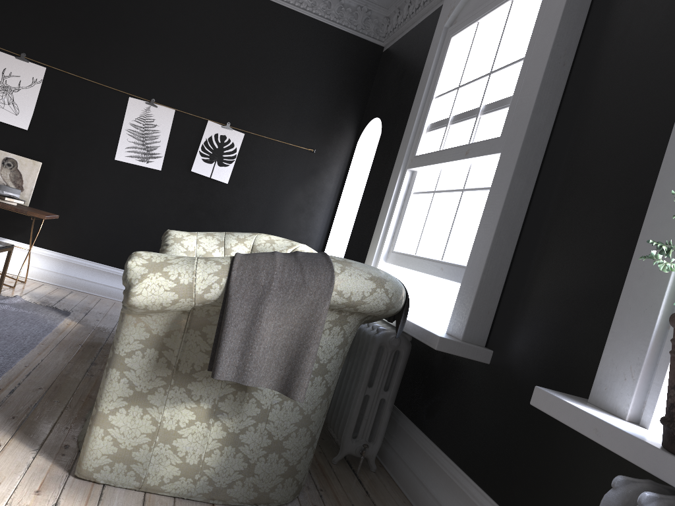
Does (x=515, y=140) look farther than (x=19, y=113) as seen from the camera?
No

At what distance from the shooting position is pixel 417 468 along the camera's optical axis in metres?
3.15

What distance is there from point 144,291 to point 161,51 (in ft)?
15.5

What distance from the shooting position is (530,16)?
128 inches

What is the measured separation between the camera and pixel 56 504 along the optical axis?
6.85ft

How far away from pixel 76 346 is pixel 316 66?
3.95 metres

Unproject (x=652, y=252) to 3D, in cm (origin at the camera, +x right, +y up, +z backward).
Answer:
(91, 4, -168)

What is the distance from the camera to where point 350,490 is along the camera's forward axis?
299 cm

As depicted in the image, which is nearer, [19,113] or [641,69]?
[641,69]

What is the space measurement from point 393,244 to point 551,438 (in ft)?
7.54

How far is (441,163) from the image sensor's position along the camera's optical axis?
3.81m

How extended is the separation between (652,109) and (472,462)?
1695 mm

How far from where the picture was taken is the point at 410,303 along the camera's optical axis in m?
4.64

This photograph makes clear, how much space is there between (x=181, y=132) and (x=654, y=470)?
18.4ft

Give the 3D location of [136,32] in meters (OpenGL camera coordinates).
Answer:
(-2.04, 2.36, -5.95)

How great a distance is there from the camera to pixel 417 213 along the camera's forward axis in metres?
4.16

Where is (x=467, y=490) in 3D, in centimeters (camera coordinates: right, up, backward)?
(59, -103, -266)

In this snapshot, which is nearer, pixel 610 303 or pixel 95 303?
pixel 610 303

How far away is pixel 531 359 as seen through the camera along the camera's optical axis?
252 centimetres

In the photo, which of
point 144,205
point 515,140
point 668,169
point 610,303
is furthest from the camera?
point 144,205

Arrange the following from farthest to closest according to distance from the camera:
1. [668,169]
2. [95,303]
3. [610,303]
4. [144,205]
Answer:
[144,205] → [95,303] → [610,303] → [668,169]

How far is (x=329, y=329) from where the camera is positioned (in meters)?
2.50

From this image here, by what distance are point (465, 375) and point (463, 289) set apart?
44 cm
